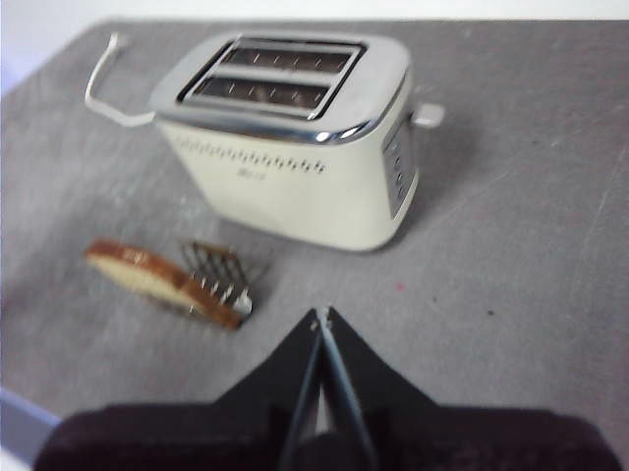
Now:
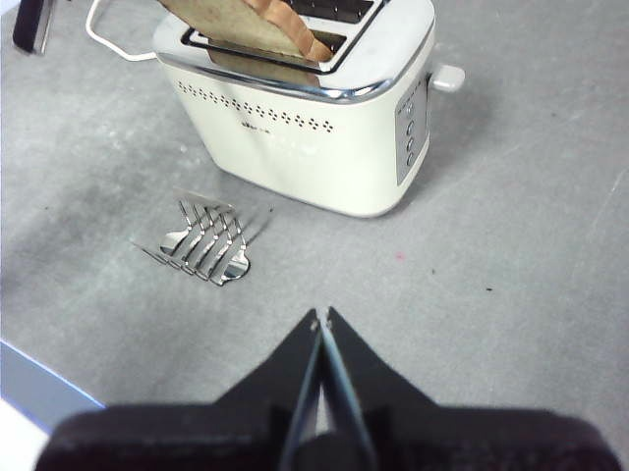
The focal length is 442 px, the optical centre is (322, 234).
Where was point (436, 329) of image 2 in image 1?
[442, 356]
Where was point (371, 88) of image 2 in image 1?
[355, 130]
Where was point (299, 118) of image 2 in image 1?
[291, 162]
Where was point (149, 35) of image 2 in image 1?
[146, 99]
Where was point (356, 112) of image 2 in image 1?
[344, 152]
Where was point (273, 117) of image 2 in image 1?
[267, 163]
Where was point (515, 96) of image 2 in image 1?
[496, 128]
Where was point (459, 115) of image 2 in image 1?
[444, 149]
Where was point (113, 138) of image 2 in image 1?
[115, 196]
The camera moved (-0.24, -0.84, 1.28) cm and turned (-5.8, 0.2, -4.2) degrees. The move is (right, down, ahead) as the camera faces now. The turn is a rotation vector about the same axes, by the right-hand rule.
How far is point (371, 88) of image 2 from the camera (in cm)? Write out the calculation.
Same point in image 1: (355, 130)
Lens distortion: small
Corrected for the turn = (355, 130) rotated by (5.8, -0.2, 4.2) degrees = (364, 84)
Parallax in x = 364 - 371 = -7 px, too small to triangulate
Estimated depth ~ 33.6 cm
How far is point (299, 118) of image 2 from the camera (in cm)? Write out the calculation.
Same point in image 1: (291, 162)
Lens distortion: small
Corrected for the turn = (291, 162) rotated by (5.8, -0.2, 4.2) degrees = (296, 113)
Parallax in y = 113 - 118 = -5 px, too small to triangulate
Estimated depth ~ 37.2 cm
